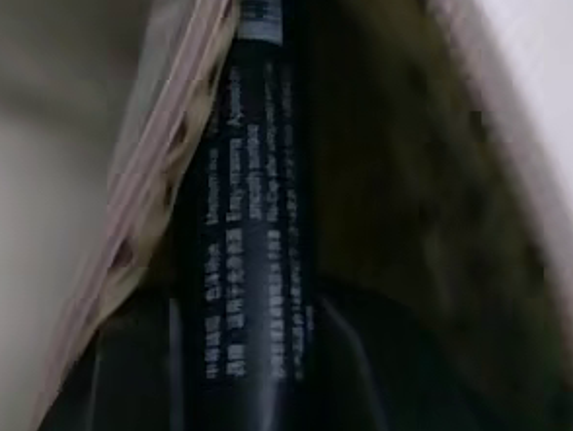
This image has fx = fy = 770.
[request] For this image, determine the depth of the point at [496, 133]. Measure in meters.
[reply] ~0.076 m
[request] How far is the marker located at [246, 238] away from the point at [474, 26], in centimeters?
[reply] ~3.1 cm
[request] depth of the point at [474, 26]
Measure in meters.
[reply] ~0.075 m
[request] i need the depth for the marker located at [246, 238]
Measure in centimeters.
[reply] ~8.6 cm
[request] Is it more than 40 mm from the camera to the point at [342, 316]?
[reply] yes
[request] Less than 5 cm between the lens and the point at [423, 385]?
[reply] no
